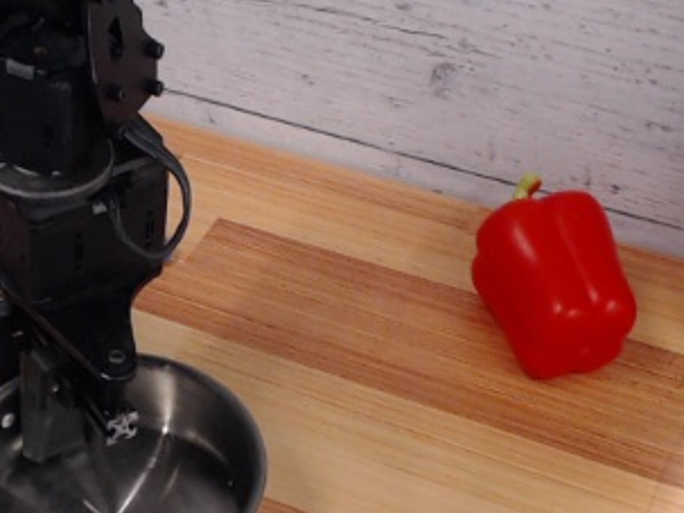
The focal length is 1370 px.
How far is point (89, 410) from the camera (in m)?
0.420
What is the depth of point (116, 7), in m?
0.357
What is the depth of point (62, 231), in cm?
40.1
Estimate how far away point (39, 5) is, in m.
0.335
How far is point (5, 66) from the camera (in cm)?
36.8
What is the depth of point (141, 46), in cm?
38.2
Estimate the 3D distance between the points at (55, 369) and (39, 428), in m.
0.031
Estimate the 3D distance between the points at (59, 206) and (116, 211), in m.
0.020
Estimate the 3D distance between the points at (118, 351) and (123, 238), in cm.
3.7
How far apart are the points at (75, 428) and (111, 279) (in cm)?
5.4
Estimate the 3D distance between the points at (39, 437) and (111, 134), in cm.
11.0
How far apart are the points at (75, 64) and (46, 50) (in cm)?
1.0
